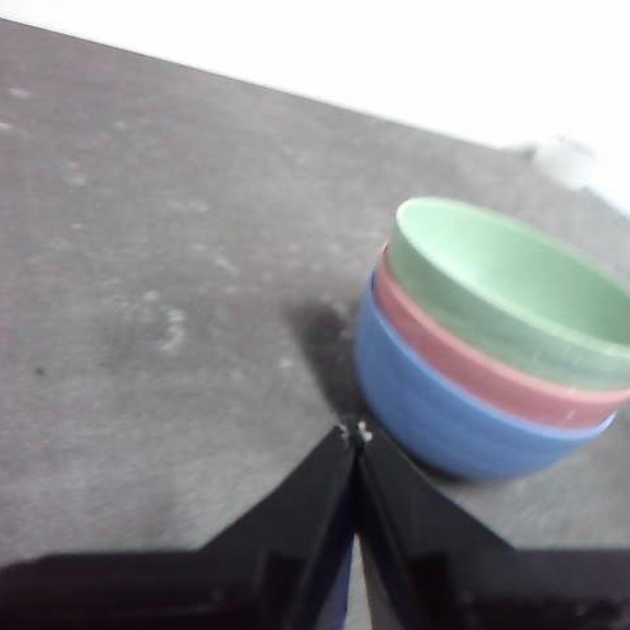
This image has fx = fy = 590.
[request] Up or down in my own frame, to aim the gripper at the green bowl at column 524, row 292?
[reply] Down
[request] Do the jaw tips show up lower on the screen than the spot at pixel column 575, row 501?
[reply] No
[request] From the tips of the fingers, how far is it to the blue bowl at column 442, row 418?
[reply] 15.2 cm
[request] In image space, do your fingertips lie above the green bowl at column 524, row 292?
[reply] No
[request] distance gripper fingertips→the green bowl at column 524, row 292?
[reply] 27.1 cm
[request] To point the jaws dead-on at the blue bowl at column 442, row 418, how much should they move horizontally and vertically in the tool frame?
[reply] 4.1 cm to the right / 7.0 cm down
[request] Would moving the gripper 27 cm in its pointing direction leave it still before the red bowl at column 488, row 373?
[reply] No
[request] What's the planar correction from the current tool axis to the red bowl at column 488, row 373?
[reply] 5.6 cm to the right / 3.9 cm down
